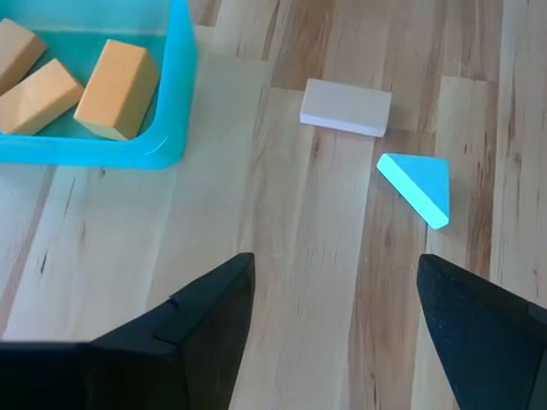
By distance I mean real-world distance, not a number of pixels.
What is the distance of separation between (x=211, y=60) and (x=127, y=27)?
0.07 metres

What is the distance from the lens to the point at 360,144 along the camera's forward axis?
26.2 centimetres

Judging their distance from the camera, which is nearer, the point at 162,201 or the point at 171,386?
the point at 171,386

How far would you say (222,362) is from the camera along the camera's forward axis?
77 mm

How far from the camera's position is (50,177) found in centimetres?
27.8

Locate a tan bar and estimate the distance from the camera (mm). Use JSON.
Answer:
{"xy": [111, 91], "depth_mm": 254}

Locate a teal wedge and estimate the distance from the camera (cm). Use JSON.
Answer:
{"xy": [419, 188], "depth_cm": 22.2}

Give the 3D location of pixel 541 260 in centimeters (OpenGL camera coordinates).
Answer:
(18.2, -3.7, -23.1)

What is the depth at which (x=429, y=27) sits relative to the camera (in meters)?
0.28

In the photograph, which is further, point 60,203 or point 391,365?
point 60,203

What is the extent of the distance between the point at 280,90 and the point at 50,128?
6.68 inches

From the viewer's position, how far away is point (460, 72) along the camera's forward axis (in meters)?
0.27

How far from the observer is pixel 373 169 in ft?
0.84

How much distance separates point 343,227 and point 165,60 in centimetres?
15.0

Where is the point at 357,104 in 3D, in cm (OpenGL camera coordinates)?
(6.0, 7.2, -26.0)

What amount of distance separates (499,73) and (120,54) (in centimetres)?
27.5

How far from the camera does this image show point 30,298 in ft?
0.85

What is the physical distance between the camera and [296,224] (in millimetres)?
253

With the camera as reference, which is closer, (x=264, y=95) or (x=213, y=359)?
(x=213, y=359)
